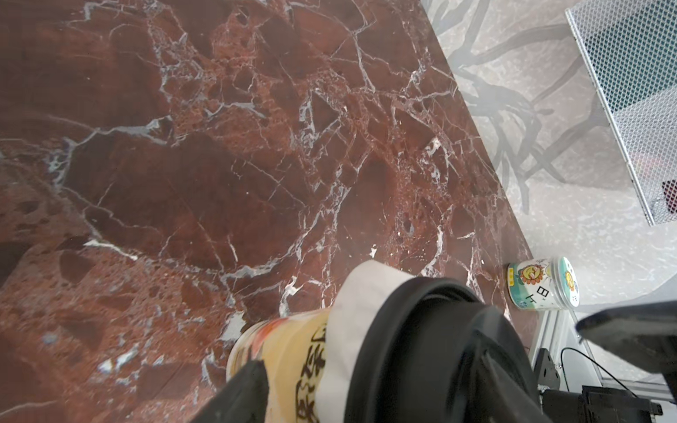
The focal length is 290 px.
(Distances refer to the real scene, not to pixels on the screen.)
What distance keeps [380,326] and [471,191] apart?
471 mm

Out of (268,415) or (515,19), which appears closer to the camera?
(268,415)

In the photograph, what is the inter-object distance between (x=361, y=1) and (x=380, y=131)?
205mm

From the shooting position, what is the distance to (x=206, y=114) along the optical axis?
25.5 centimetres

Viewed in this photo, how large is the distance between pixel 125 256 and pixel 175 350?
65 mm

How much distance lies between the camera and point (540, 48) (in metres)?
0.517

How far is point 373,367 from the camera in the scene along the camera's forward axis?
0.086m

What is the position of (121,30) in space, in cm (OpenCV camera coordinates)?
(-15.9, -12.7, 23.5)

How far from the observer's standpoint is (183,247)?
22.2cm

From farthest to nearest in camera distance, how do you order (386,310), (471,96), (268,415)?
(471,96) → (268,415) → (386,310)

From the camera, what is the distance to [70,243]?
7.44 inches

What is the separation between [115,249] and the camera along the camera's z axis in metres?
0.200

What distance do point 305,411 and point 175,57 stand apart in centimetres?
26.3

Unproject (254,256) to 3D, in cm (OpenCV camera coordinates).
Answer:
(-6.8, 3.5, 24.9)

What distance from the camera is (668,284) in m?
0.508

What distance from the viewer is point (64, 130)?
0.200 m

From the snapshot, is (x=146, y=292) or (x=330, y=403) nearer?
(x=330, y=403)

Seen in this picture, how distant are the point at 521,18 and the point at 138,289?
695 millimetres

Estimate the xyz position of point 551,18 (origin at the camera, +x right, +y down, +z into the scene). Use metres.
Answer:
(0.388, -0.328, 0.491)

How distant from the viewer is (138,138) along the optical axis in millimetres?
222

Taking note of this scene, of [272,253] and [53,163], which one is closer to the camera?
[53,163]

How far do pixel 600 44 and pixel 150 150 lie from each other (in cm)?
56.9

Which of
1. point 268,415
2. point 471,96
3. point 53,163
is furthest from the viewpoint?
point 471,96
